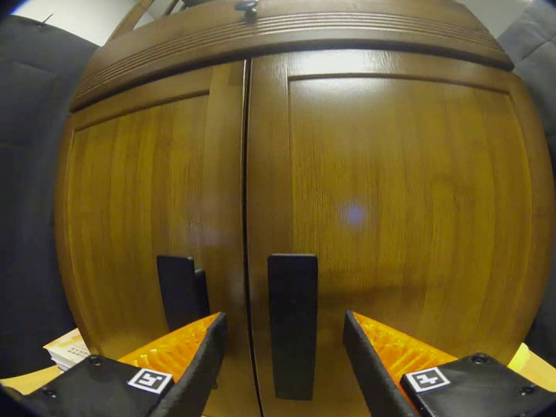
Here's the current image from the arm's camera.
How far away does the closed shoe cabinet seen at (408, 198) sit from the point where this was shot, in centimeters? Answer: The camera is 15.7 cm from the closed shoe cabinet seen at (408, 198).
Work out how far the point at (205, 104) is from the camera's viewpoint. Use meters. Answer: Roughly 0.191 m from the viewpoint.
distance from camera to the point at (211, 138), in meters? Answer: Its depth is about 0.189 m.
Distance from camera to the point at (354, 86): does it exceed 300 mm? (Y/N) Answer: N
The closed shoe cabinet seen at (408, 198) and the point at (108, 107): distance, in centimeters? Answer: It comes to 31.8 cm.
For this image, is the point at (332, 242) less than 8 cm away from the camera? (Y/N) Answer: N
